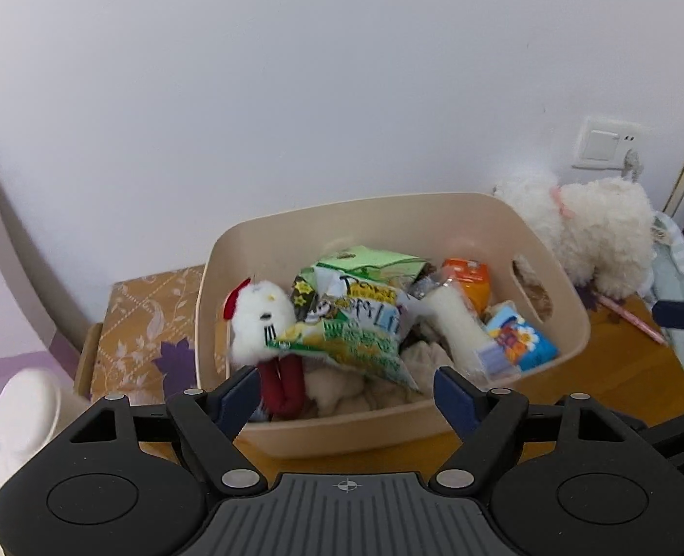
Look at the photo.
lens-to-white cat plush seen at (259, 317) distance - 224 millimeters
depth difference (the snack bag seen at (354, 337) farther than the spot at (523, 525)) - 161 millimeters
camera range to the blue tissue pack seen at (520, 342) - 234 millimeters
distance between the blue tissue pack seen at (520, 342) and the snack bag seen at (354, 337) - 159 millimeters
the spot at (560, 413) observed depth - 72 millimeters
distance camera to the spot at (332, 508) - 46 millimeters
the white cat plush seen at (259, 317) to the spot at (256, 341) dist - 20 millimeters
